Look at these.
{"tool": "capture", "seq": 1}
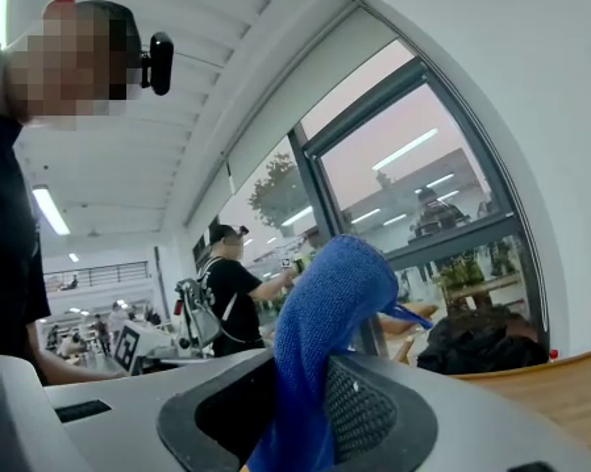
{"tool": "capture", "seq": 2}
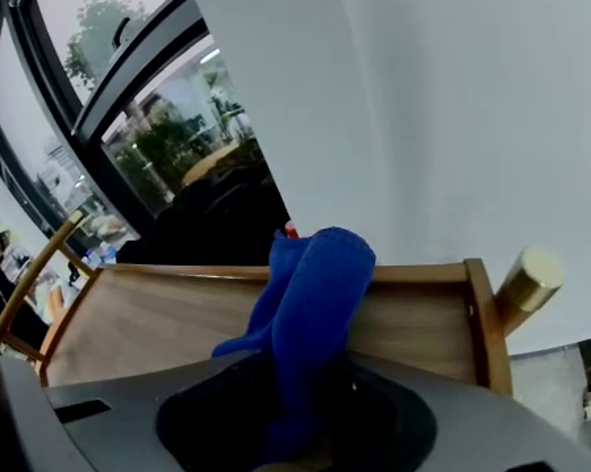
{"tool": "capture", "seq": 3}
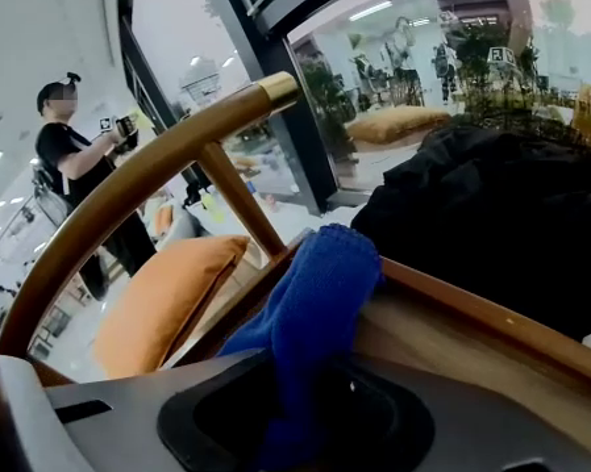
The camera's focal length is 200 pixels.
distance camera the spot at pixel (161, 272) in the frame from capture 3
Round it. In camera coordinates, the spot at pixel (161, 272) in the frame from capture 3 has a depth of 50 centimetres.
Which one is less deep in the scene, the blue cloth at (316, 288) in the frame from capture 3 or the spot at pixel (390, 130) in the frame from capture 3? The blue cloth at (316, 288) in the frame from capture 3 and the spot at pixel (390, 130) in the frame from capture 3 differ in depth, and the closer of them is the blue cloth at (316, 288) in the frame from capture 3.
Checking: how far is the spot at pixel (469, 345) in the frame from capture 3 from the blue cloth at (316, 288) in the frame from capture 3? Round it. The straight-line distance between the spot at pixel (469, 345) in the frame from capture 3 and the blue cloth at (316, 288) in the frame from capture 3 is 8 centimetres.
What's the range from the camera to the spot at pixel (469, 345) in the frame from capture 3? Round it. The spot at pixel (469, 345) in the frame from capture 3 is at a depth of 7 centimetres.
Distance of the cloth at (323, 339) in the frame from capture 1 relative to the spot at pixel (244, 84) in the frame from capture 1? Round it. The distance separating the spot at pixel (244, 84) in the frame from capture 1 and the cloth at (323, 339) in the frame from capture 1 is roughly 176 centimetres.
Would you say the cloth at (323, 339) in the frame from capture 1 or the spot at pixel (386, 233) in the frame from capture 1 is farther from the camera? Of the cloth at (323, 339) in the frame from capture 1 and the spot at pixel (386, 233) in the frame from capture 1, the more distant from the viewpoint is the spot at pixel (386, 233) in the frame from capture 1.
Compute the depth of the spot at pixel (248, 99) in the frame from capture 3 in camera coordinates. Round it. From the lens, the spot at pixel (248, 99) in the frame from capture 3 is about 12 centimetres away.
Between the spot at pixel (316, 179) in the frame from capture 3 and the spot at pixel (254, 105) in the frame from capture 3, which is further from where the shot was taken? Of the spot at pixel (254, 105) in the frame from capture 3 and the spot at pixel (316, 179) in the frame from capture 3, the more distant from the viewpoint is the spot at pixel (316, 179) in the frame from capture 3.
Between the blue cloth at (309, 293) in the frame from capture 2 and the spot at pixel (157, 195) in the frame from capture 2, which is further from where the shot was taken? Of the spot at pixel (157, 195) in the frame from capture 2 and the blue cloth at (309, 293) in the frame from capture 2, the one farther from the camera is the spot at pixel (157, 195) in the frame from capture 2.
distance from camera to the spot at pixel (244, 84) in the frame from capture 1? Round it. Relative to the camera, the spot at pixel (244, 84) in the frame from capture 1 sits at a depth of 131 centimetres.
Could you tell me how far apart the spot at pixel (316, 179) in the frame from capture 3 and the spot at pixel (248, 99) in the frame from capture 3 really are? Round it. The Euclidean distance from the spot at pixel (316, 179) in the frame from capture 3 to the spot at pixel (248, 99) in the frame from capture 3 measures 59 centimetres.
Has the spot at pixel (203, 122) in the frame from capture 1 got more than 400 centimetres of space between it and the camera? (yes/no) no
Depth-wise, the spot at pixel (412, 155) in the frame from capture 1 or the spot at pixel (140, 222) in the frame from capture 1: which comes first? Of the spot at pixel (412, 155) in the frame from capture 1 and the spot at pixel (140, 222) in the frame from capture 1, the shallower in depth is the spot at pixel (412, 155) in the frame from capture 1.
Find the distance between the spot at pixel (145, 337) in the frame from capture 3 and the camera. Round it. The spot at pixel (145, 337) in the frame from capture 3 sits 35 centimetres from the camera.
